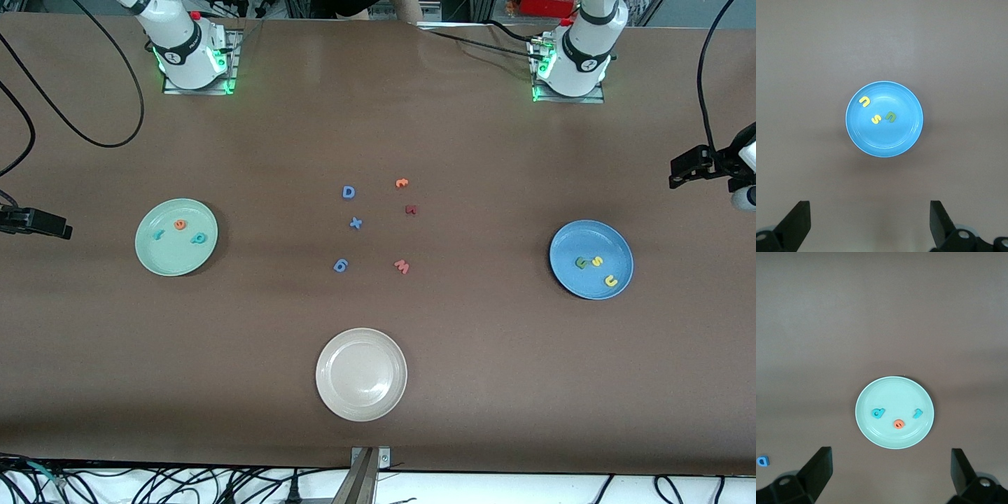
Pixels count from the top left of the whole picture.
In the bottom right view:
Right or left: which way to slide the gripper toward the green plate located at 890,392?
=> left
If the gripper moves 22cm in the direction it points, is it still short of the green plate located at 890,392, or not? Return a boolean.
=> true
